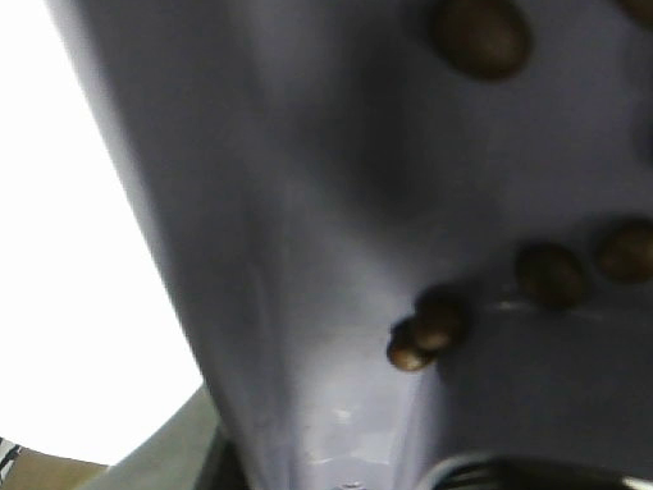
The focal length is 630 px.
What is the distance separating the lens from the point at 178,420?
88 millimetres

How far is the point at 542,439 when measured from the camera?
0.08 meters

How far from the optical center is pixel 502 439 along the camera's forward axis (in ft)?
0.27

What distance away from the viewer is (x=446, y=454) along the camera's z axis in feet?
0.33

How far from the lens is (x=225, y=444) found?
8.3 cm

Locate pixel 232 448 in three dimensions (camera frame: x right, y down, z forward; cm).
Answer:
(-1.2, 2.7, 8.6)

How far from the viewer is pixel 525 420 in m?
0.09

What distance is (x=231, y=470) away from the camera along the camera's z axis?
8.5cm

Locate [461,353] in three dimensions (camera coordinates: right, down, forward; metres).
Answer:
(0.022, 0.017, 0.102)

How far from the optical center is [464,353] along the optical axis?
0.335 ft

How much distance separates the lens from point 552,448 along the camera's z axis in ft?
0.26
